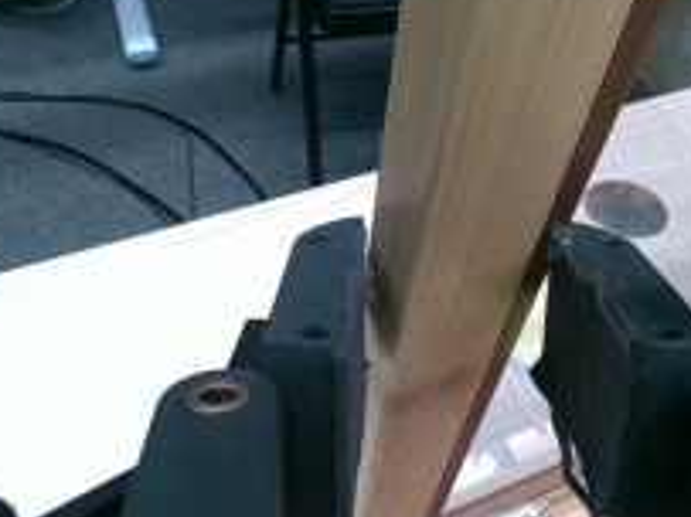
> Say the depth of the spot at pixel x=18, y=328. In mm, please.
Around 363 mm
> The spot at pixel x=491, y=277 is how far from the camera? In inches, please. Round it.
Around 4 in
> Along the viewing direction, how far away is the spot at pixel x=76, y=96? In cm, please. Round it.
Around 154 cm
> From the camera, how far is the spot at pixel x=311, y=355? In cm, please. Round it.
Around 8 cm
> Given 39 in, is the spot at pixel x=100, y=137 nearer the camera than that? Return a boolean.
False
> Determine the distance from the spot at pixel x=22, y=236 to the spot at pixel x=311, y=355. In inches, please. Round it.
Around 51 in
